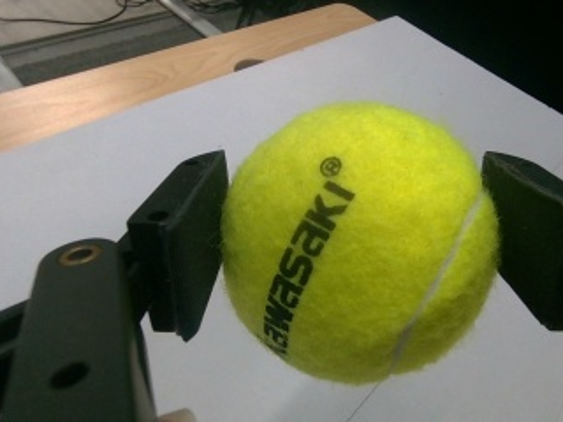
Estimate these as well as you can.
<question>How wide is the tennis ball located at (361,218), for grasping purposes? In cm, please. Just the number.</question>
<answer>5.3</answer>
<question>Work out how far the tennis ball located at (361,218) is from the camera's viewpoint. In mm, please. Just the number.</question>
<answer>61</answer>
